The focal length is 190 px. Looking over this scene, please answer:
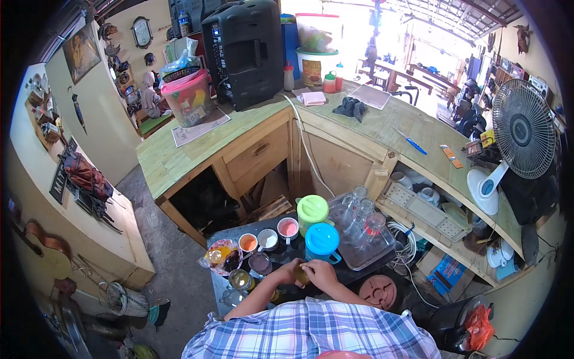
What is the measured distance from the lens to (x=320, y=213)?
614mm

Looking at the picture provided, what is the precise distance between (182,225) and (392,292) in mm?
1311

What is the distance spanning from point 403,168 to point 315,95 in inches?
25.73

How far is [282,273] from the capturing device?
500mm

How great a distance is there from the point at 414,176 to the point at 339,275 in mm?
719

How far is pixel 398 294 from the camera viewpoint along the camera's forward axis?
1221 millimetres

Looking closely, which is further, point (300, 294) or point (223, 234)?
point (223, 234)

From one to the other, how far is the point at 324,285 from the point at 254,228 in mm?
446

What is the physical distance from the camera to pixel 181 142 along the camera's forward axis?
0.76m

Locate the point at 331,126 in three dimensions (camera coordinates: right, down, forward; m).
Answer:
(0.190, -0.226, 0.821)

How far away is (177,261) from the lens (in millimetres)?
1432

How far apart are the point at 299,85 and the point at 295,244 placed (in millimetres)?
974

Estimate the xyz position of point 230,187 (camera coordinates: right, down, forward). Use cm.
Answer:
(-29.2, 5.9, 85.9)

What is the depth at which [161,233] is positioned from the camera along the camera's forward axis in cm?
162.9

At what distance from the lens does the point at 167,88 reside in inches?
28.24

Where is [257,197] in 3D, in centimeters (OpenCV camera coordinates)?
(-20.9, 14.3, 116.4)

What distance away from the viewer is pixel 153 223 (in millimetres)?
1714

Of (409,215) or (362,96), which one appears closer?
(409,215)

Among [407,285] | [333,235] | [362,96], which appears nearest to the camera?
[333,235]

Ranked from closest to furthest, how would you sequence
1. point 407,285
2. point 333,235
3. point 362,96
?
1. point 333,235
2. point 362,96
3. point 407,285

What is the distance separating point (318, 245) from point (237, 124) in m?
0.62

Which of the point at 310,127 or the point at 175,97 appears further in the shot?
the point at 310,127

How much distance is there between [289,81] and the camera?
3.237 feet
